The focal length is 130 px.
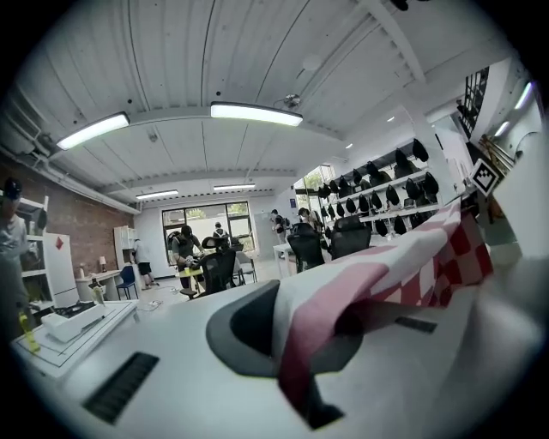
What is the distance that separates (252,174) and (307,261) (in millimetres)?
2812

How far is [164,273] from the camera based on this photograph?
351.6 centimetres

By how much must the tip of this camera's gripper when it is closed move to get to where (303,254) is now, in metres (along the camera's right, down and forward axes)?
(0.314, 0.406, 1.480)

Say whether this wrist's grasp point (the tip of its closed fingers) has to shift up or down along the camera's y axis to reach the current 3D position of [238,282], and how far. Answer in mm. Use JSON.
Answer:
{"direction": "down", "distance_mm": 937}

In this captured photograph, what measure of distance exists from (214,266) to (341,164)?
833.3cm

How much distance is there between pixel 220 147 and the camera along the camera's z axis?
2221mm

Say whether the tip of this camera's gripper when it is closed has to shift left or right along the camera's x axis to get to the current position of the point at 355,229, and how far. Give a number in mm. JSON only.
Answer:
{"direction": "right", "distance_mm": 856}

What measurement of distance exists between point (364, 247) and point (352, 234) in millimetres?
207

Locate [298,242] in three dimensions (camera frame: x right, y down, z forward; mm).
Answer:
(256, 305, 1602)

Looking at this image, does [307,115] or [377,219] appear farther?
[307,115]

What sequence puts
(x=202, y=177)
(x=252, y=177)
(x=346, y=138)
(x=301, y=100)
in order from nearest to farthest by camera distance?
1. (x=301, y=100)
2. (x=346, y=138)
3. (x=202, y=177)
4. (x=252, y=177)

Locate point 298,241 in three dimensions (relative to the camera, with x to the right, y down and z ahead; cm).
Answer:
(25.5, 29.4, 160.0)

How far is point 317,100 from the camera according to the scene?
1515 millimetres

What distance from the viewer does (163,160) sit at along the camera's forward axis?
2008 millimetres

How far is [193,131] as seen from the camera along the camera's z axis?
5.374 ft

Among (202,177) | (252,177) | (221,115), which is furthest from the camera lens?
(252,177)

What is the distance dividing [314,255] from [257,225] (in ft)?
11.029

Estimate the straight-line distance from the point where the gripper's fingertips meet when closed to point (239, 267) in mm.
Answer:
2044

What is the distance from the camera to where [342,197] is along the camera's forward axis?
90.08 inches

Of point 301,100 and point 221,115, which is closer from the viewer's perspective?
point 221,115

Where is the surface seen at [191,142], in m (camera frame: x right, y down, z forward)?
(-1.517, -1.331, 1.858)

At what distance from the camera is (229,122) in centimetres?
168.0

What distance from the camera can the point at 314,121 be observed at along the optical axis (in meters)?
1.971

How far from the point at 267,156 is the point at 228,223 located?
266.6 centimetres

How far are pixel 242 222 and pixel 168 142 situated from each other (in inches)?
128.33

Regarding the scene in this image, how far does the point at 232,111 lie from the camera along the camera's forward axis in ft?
3.827

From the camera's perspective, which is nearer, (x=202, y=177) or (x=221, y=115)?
(x=221, y=115)
